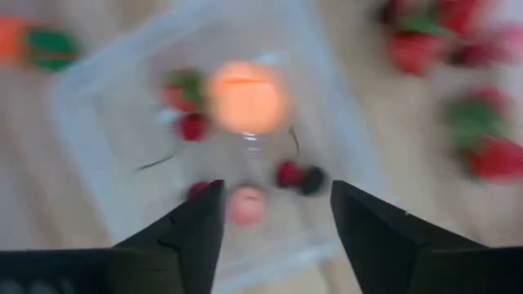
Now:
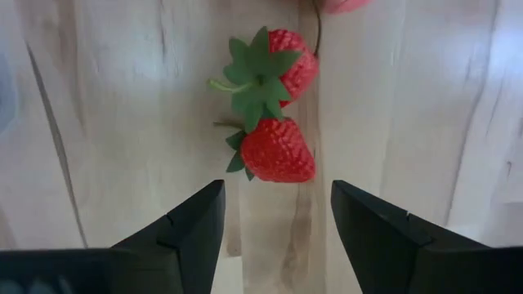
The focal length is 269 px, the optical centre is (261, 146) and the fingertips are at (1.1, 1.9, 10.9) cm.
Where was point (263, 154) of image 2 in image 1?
[503, 165]
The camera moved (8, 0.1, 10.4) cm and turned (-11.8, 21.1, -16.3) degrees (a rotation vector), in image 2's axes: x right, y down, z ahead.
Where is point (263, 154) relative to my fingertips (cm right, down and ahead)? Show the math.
Same point in image 1: (503, 165)
Lens distortion: small
Without the rotation = (503, 165) rotated by (11.8, -21.1, 16.3) degrees = (358, 152)
Disparity in x = 358 − 263 = 95 px
Pixels from centre = 358 − 261 = 97 px
Depth = (focal length × move right − pixels from centre × move ahead) ÷ disparity = (269 × 8 − 97 × 10.4) ÷ 95 = (2152 − 1008.8) ÷ 95 = 1143.2 ÷ 95 = 12.0 cm
Right of the camera = (x − centre x) × depth ÷ focal length = (263 − 261) × 12.0 ÷ 269 = 0.1 cm
Down from the camera = (y − centre y) × depth ÷ focal length = (154 − 146) × 12.0 ÷ 269 = 0.4 cm
Offset = (right, down, depth) − fingertips = (0.1, 0.4, 12.0) − (1.1, 1.9, 10.9) = (-1.0, -1.5, 1.1) cm
Would the fingertips close on that exact spot? no
